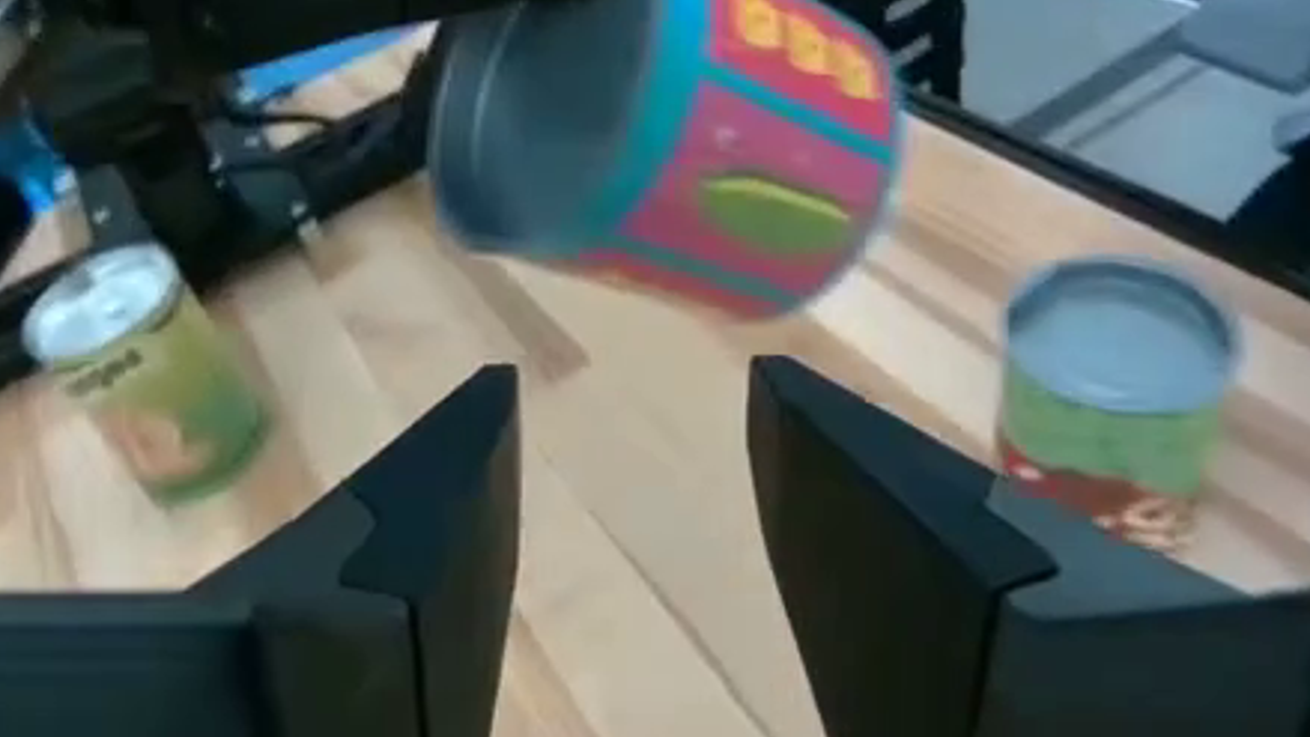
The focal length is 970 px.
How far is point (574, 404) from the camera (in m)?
0.431
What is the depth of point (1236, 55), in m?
0.658
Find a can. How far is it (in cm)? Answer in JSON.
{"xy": [123, 332], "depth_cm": 39.0}
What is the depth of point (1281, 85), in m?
0.635
